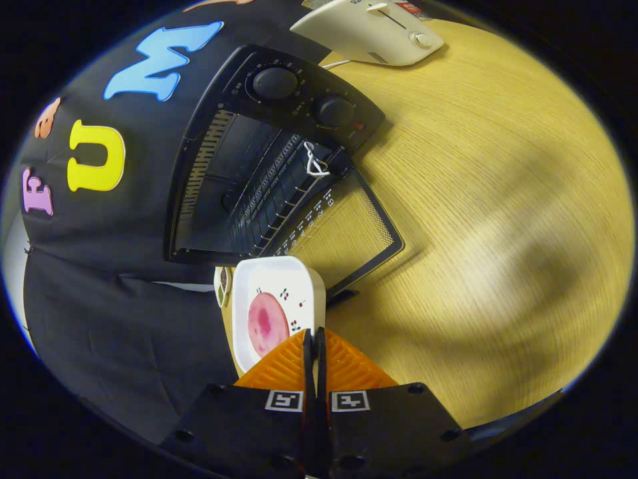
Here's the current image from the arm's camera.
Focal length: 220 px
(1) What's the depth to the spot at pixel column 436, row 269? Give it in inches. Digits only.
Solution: 6.6
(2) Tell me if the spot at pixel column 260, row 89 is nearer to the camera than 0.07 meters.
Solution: no
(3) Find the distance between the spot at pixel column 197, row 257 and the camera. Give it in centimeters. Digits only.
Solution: 30.3
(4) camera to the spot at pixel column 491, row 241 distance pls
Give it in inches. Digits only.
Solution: 5.2
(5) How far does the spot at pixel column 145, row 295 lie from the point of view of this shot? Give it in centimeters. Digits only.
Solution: 71.3
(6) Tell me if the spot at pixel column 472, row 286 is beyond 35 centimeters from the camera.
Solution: no
